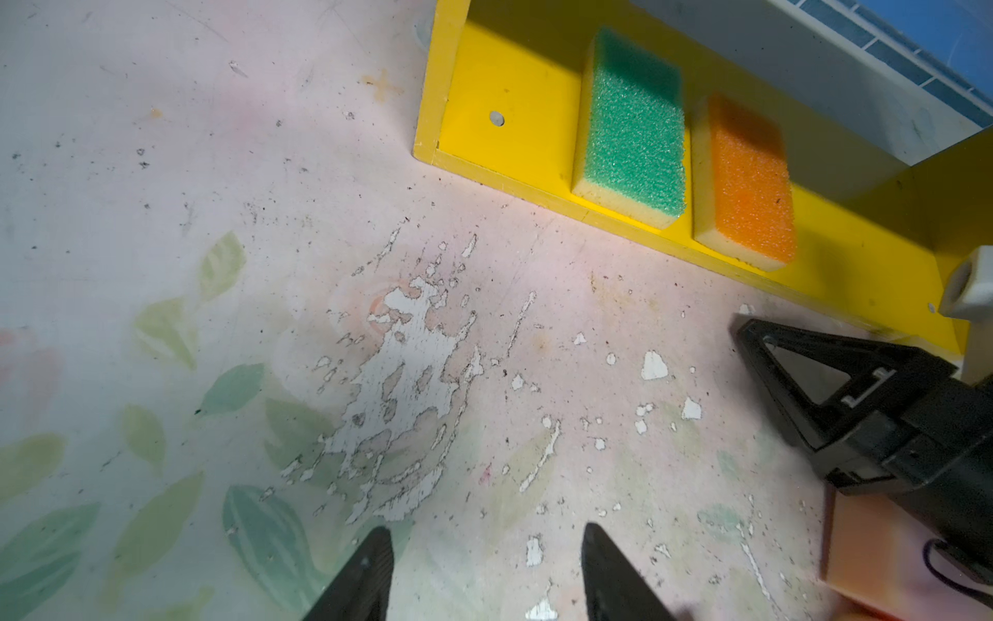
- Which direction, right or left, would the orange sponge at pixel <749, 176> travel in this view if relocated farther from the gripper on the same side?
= right
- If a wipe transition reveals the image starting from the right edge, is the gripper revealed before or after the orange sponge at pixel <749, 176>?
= after
